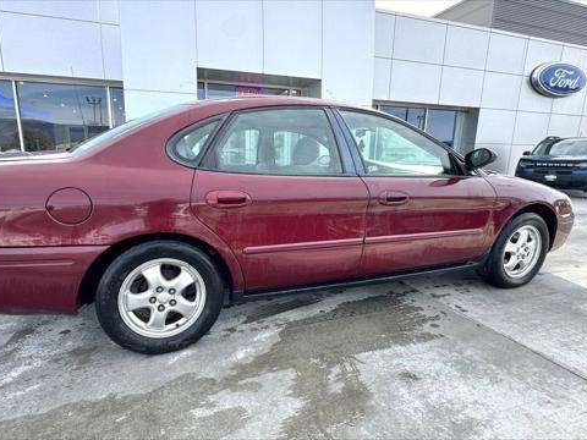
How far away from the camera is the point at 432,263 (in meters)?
2.84

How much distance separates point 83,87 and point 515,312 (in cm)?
972

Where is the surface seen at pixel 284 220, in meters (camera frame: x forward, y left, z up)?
(2.14, 0.07, 0.00)

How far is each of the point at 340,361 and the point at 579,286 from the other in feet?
9.14

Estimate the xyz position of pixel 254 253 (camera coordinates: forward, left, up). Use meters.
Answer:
(2.12, 0.25, -0.21)

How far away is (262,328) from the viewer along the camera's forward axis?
2389 millimetres

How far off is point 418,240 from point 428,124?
10.6 m

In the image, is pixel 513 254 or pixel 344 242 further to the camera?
pixel 513 254

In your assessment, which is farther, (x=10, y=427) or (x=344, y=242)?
(x=344, y=242)

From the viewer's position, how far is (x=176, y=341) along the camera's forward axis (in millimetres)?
2024

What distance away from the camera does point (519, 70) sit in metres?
12.5

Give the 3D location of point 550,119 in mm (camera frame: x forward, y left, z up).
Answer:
(13444, -9311, 3697)

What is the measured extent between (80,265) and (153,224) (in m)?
0.44

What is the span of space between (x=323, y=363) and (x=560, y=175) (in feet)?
34.7

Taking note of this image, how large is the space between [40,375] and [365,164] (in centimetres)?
241

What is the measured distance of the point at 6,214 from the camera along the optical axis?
1.55 metres

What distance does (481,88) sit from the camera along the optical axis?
12.0 meters

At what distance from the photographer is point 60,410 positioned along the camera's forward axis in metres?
1.55

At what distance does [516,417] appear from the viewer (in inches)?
69.3

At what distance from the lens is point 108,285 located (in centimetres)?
177

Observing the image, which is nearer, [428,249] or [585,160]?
[428,249]

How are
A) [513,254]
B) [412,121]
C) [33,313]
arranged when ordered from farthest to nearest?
[412,121] → [513,254] → [33,313]

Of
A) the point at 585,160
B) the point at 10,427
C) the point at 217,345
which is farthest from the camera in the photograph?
the point at 585,160
